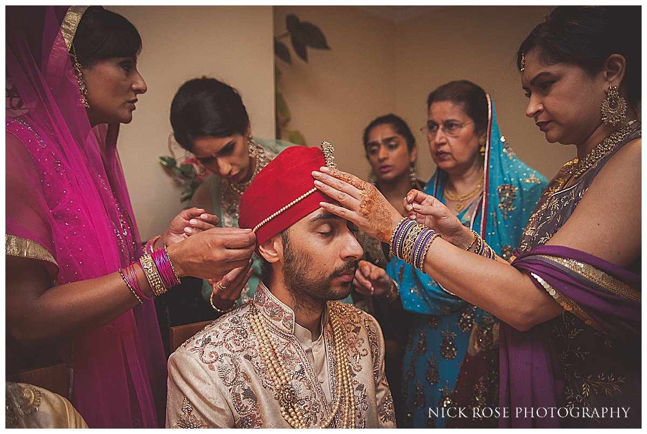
Tell me the actual length of the gold bracelet at (152, 274). [cm]
Looks like 7.3 cm.
Give me a length estimate for the pink bangle at (132, 281). [cm]
Roughly 6.6 cm.
need width of the gold necklace at (284, 377)
[cm]
Just about 15.6 cm.
how far between the pink bangle at (132, 281) and the woman wearing glasses at (502, 230)
[cm]
Approximately 78.5 cm.
how long is the jhumka earring at (80, 79)
[cm]
It measures roughly 11.3 cm.
